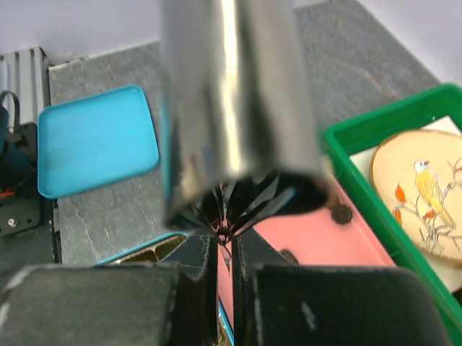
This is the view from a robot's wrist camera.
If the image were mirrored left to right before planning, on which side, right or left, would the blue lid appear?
right
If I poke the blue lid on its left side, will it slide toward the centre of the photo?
yes
